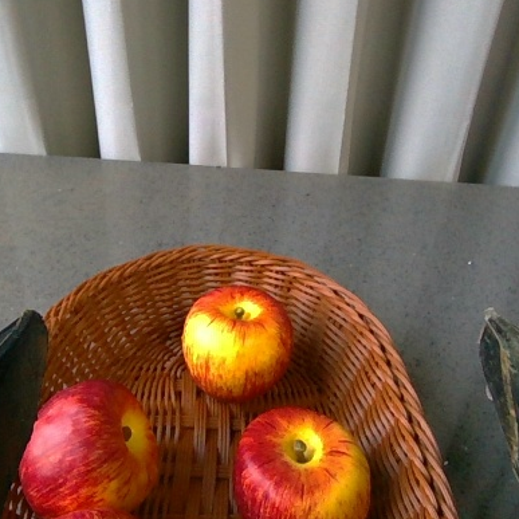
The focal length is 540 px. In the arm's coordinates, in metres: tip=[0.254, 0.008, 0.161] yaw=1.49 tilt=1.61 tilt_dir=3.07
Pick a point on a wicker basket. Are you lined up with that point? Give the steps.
Wicker basket: pixel (117, 327)
Where the gripper would land if lowered straight down: below the picture
Error right in the picture ≈ -0.073 m
Error up in the picture ≈ 0.235 m
Picture right, in the arm's axes = (cos(yaw), sin(yaw)) = (cos(1.49), sin(1.49)) = (0.081, 0.997)
Picture up, in the arm's axes = (-sin(yaw), cos(yaw)) = (-0.997, 0.081)
Move = error right · picture right + error up · picture up = -0.073 · (0.081, 0.997) + 0.235 · (-0.997, 0.081) = (-0.240, -0.054) m
Target = tip + move = (0.254, 0.008) + (-0.240, -0.054) = (0.014, -0.046) m
Length of the move = √((-0.240)² + (-0.054)²) = 0.246 m
Lined up (within 0.02 m)? 0.246 ≥ 0.02, so no
